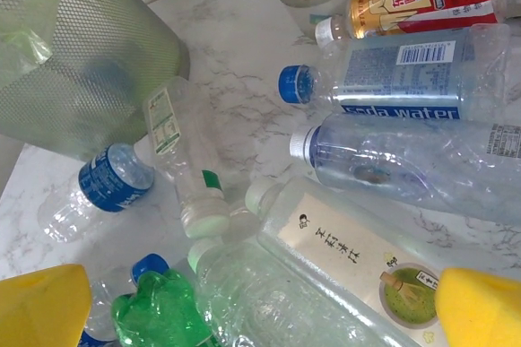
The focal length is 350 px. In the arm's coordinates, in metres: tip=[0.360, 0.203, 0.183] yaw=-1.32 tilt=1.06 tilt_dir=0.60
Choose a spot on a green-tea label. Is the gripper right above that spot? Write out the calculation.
Green-tea label: at (383, 275)
Where the gripper would land: (380, 317)
Offset right in the image ≈ 0.005 m
Offset up in the image ≈ 0.018 m
Image right, in the arm's axes = (cos(yaw), sin(yaw)) = (cos(-1.32), sin(-1.32)) = (0.248, -0.969)
Image up, in the arm's axes = (-sin(yaw), cos(yaw)) = (0.969, 0.248)
Move = offset right × image right + offset up × image up = 0.005 × (0.248, -0.969) + 0.018 × (0.969, 0.248) = (0.019, 0.000) m
New position = tip + move = (0.360, 0.203) + (0.019, 0.000) = (0.379, 0.203) m
Length of the move = √(0.019² + 0.000²) = 0.019 m
Lined up (within 0.02 m)? 0.019 < 0.02, so yes
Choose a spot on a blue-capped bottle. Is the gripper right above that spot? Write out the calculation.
Blue-capped bottle: at (433, 74)
Where the gripper would land: (380, 317)
Offset right in the image ≈ 0.053 m
Offset up in the image ≈ 0.128 m
Image right, in the arm's axes = (cos(yaw), sin(yaw)) = (cos(-1.32), sin(-1.32)) = (0.248, -0.969)
Image up, in the arm's axes = (-sin(yaw), cos(yaw)) = (0.969, 0.248)
Move = offset right × image right + offset up × image up = 0.053 × (0.248, -0.969) + 0.128 × (0.969, 0.248) = (0.137, -0.020) m
New position = tip + move = (0.360, 0.203) + (0.137, -0.020) = (0.497, 0.183) m
Length of the move = √(0.137² + (-0.020)²) = 0.138 m
Lined up (within 0.02 m)? 0.138 ≥ 0.02, so no
